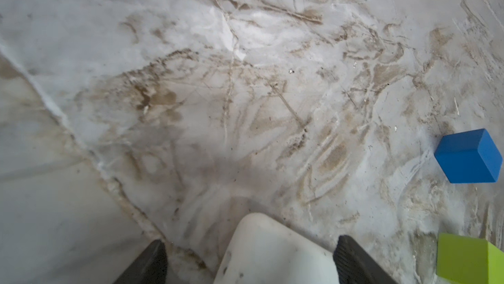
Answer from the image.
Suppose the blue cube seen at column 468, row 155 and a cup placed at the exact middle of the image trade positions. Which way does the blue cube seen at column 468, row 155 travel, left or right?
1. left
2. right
1. left
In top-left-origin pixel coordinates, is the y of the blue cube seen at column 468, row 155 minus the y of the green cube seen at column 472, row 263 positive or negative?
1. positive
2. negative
2. negative
